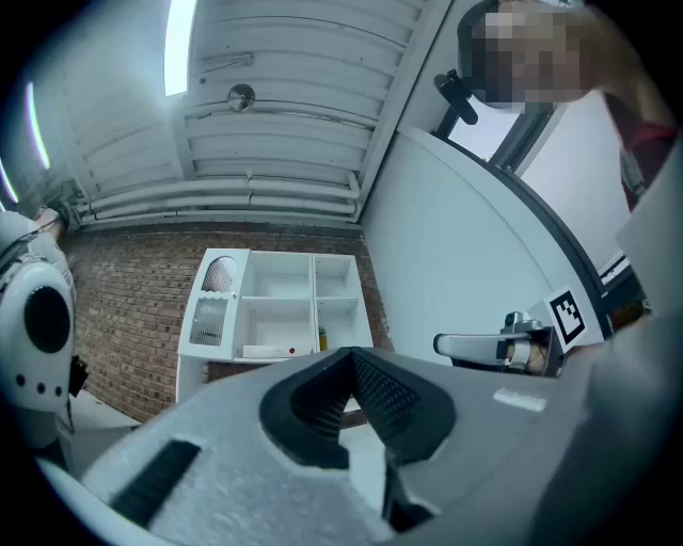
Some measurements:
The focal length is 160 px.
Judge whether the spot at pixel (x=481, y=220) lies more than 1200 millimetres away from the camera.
No.
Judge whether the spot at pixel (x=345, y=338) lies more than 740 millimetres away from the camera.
Yes.
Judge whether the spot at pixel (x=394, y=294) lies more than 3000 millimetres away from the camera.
No.
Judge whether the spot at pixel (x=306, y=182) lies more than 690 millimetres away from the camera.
Yes.
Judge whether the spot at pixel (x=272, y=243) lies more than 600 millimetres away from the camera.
Yes.
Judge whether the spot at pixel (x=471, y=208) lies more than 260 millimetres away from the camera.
Yes.
